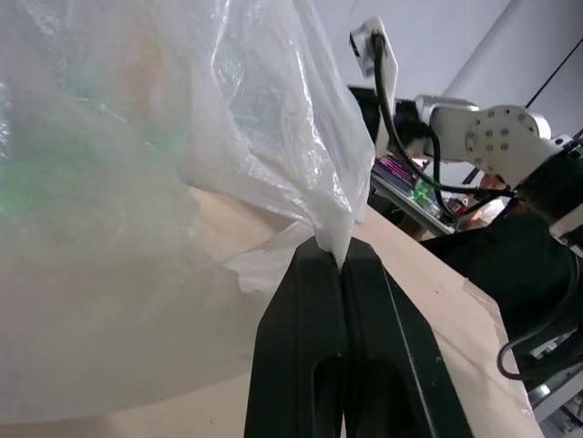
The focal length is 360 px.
Find the distance between the spot at pixel (284, 281) and the camera. (in mm) 70
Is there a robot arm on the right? Yes, there is
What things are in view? Plastic bag, black gripper, robot arm, cables, table
Does the camera see the spot at pixel (302, 151) at a greater distance than the spot at pixel (544, 151)? Return a boolean. False
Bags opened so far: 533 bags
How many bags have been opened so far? So far, 533 bags have been opened.
How far back from the lens is the spot at pixel (378, 287) (mm)? 68
I'm trying to tell which is farther from the camera, the spot at pixel (356, 402) or the plastic bag seen at (273, 137). plastic bag seen at (273, 137)
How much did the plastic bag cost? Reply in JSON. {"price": null, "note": "can't tell from the photo"}
